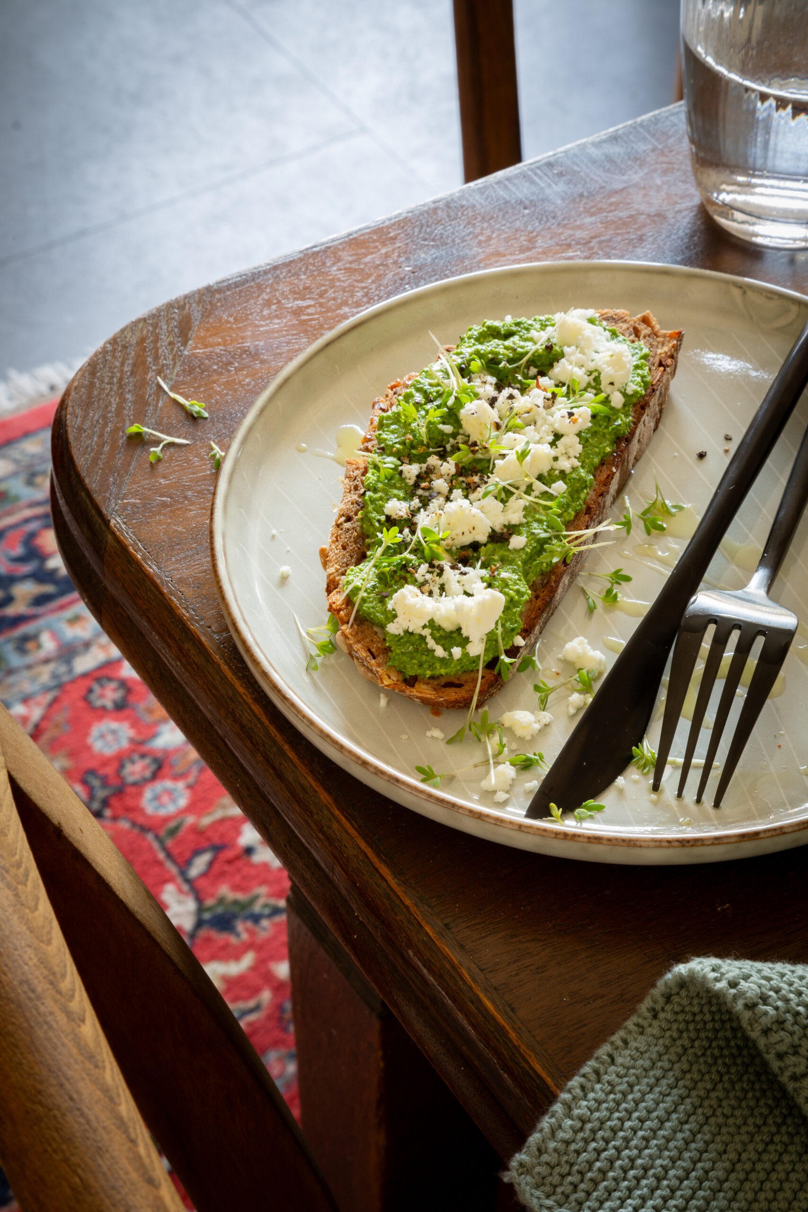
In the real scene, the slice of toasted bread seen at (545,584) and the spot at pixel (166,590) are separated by 12.4 centimeters, point to point.
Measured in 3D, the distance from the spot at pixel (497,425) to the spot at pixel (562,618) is 7.2 centimeters.
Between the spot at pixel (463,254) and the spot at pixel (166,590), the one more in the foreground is the spot at pixel (166,590).
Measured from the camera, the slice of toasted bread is 50.5 centimeters away.
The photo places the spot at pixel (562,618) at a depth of 51.0 centimeters.
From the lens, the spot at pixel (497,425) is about 52.9 centimeters away.
